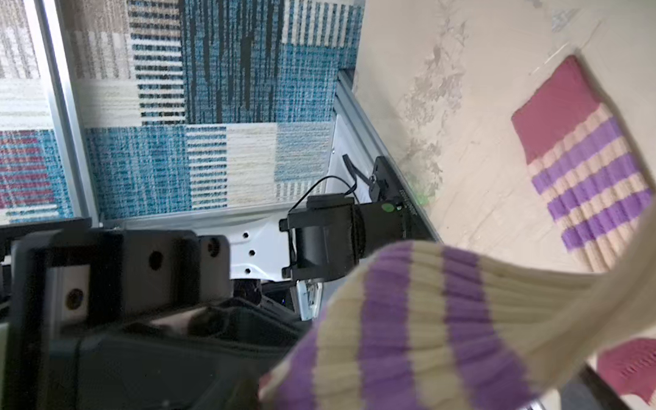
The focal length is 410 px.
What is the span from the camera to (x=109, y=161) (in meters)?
0.740

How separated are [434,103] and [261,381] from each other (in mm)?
373

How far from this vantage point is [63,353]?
139 mm

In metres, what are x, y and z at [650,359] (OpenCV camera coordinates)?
(0.187, 0.085, 0.217)

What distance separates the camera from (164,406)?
131 mm

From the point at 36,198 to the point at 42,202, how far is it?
0.033 feet

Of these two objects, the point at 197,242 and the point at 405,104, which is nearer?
the point at 197,242

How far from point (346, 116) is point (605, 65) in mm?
502

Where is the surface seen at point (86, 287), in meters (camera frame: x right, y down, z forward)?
(-0.075, 0.024, 0.154)

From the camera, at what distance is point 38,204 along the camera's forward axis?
0.754 m

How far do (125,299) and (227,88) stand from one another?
593 mm

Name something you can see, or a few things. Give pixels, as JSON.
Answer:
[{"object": "striped sock", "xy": [399, 363]}]

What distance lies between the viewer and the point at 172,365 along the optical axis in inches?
5.14

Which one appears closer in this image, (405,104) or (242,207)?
(405,104)

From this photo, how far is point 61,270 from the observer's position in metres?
0.147

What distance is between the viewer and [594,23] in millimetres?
229

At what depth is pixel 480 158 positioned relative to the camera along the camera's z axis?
14.28 inches

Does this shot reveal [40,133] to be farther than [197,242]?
Yes
